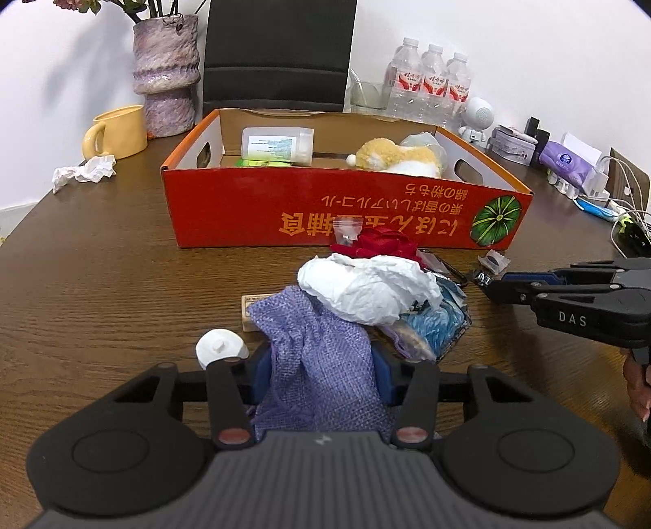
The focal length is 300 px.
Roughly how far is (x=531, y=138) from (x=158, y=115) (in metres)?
0.88

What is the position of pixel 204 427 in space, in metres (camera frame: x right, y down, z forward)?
(-0.060, 0.078, 0.130)

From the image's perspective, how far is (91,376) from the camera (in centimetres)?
13.7

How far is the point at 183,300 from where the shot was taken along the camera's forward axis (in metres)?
0.20

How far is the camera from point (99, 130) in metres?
0.34

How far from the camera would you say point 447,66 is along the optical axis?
0.53 metres

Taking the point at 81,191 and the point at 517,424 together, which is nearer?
the point at 517,424

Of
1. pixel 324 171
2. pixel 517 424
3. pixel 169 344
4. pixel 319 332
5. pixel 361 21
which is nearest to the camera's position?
pixel 517 424

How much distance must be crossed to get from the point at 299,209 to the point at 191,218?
0.08 metres

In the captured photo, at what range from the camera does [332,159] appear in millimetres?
417

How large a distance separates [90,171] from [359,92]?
530 millimetres

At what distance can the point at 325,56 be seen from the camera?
0.43 m

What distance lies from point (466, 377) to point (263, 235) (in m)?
0.19

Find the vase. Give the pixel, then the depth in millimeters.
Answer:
(166,73), 394 millimeters

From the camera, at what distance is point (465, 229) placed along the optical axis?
25.9 centimetres

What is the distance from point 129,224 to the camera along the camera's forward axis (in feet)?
0.85

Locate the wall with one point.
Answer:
(61, 61)

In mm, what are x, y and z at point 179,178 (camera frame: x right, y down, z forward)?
(-102, -67, 191)

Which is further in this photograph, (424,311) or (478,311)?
(478,311)
